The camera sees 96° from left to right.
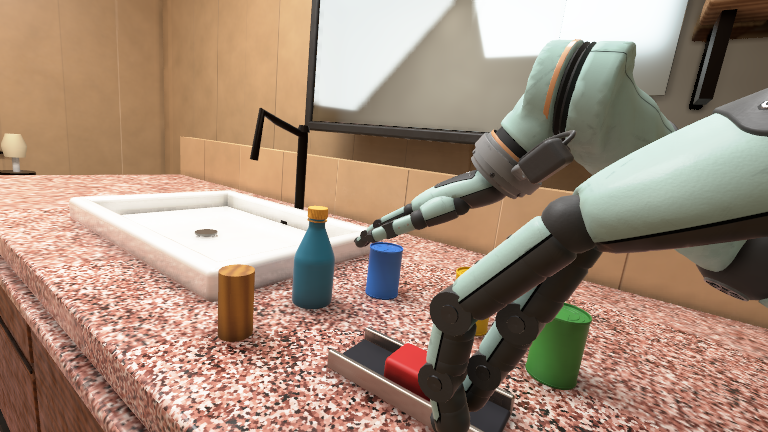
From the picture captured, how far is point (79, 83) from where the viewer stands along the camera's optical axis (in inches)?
90.39

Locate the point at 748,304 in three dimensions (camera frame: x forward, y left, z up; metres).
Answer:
(0.689, -0.721, -0.175)

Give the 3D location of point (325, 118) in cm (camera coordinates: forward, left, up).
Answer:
(152.4, 25.6, 42.7)

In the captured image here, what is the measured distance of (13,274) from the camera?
68.5 cm

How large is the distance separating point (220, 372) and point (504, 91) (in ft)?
3.470

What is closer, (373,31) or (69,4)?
(373,31)

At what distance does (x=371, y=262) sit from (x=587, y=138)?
0.432 meters

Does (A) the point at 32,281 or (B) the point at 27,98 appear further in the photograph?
(B) the point at 27,98

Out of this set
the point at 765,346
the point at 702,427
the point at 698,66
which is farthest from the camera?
the point at 698,66

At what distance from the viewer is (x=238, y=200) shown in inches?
47.02

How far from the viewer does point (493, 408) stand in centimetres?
37.0

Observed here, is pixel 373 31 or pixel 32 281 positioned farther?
pixel 373 31

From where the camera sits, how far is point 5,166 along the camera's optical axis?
2097 mm

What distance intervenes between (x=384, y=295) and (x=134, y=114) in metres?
2.839

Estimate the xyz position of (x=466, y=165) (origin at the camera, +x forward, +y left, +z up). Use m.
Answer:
(1.382, -0.328, 0.201)

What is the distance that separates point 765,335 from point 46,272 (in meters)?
1.286

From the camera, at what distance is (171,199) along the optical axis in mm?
1076

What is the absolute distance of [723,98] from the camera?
2.665ft

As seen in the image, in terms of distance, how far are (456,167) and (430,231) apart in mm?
438

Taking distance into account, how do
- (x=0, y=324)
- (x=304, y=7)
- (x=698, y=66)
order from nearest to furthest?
(x=698, y=66) → (x=0, y=324) → (x=304, y=7)

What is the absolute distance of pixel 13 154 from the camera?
184.4cm

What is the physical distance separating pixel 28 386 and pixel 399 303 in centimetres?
100.8

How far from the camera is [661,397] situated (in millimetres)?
432
